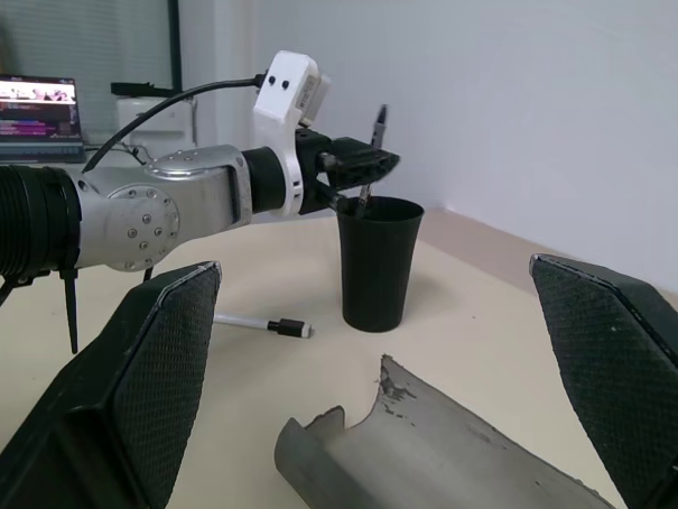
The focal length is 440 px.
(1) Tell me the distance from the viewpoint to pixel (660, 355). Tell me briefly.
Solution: In camera coordinates, pixel (660, 355) has a depth of 6.3 cm.
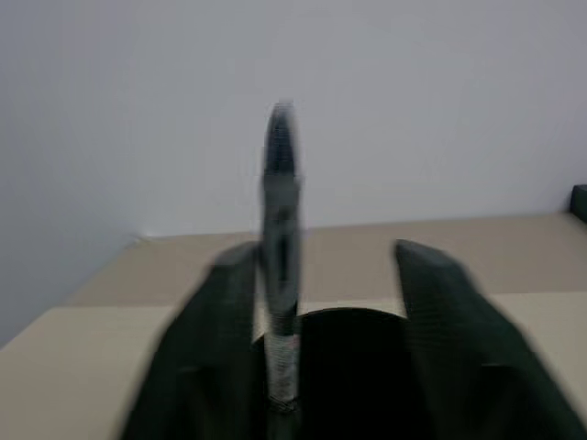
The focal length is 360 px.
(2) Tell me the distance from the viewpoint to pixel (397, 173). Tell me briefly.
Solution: In camera coordinates, pixel (397, 173) has a depth of 49.1 cm.
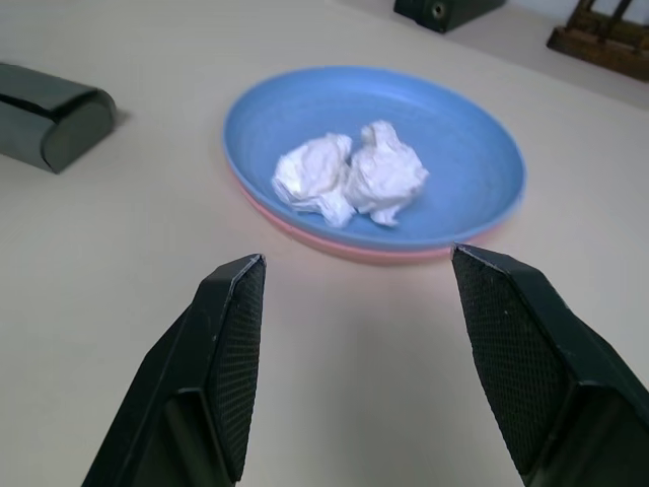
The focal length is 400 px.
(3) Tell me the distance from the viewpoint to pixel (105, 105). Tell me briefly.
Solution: In camera coordinates, pixel (105, 105) has a depth of 27.6 cm.
